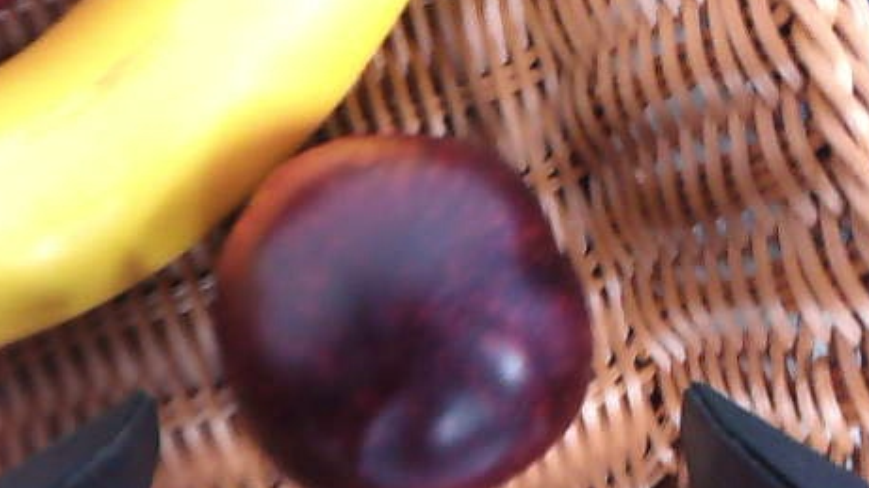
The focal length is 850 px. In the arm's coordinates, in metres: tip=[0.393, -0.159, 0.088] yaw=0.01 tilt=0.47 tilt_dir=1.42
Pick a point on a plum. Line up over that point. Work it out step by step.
Plum: at (406, 317)
Where the gripper would land: (430, 412)
Error right in the image ≈ -0.004 m
Error up in the image ≈ 0.014 m
Image right, in the arm's axes = (cos(yaw), sin(yaw)) = (cos(0.01), sin(0.01)) = (1.000, 0.010)
Image up, in the arm's axes = (-sin(yaw), cos(yaw)) = (-0.010, 1.000)
Move = error right · image right + error up · image up = -0.004 · (1.000, 0.010) + 0.014 · (-0.010, 1.000) = (-0.004, 0.014) m
Goal = tip + move = (0.393, -0.159) + (-0.004, 0.014) = (0.389, -0.145) m
Distance to move = √((-0.004)² + 0.014²) = 0.015 m
Lined up before moving (within 0.02 m)? 0.015 < 0.02, so yes
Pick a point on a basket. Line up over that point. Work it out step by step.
Basket: at (713, 129)
Where the gripper would land: (430, 412)
Error right in the image ≈ 0.050 m
Error up in the image ≈ 0.045 m
Image right, in the arm's axes = (cos(yaw), sin(yaw)) = (cos(0.01), sin(0.01)) = (1.000, 0.010)
Image up, in the arm's axes = (-sin(yaw), cos(yaw)) = (-0.010, 1.000)
Move = error right · image right + error up · image up = 0.050 · (1.000, 0.010) + 0.045 · (-0.010, 1.000) = (0.050, 0.045) m
Goal = tip + move = (0.393, -0.159) + (0.050, 0.045) = (0.443, -0.114) m
Distance to move = √(0.050² + 0.045²) = 0.067 m
Lined up before moving (within 0.02 m)? 0.067 ≥ 0.02, so no
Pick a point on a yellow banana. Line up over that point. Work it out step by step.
Yellow banana: at (125, 112)
Where the gripper would land: (430, 412)
Error right in the image ≈ -0.046 m
Error up in the image ≈ 0.045 m
Image right, in the arm's axes = (cos(yaw), sin(yaw)) = (cos(0.01), sin(0.01)) = (1.000, 0.010)
Image up, in the arm's axes = (-sin(yaw), cos(yaw)) = (-0.010, 1.000)
Move = error right · image right + error up · image up = -0.046 · (1.000, 0.010) + 0.045 · (-0.010, 1.000) = (-0.046, 0.045) m
Goal = tip + move = (0.393, -0.159) + (-0.046, 0.045) = (0.347, -0.114) m
Distance to move = √((-0.046)² + 0.045²) = 0.064 m
Lined up before moving (within 0.02 m)? 0.064 ≥ 0.02, so no
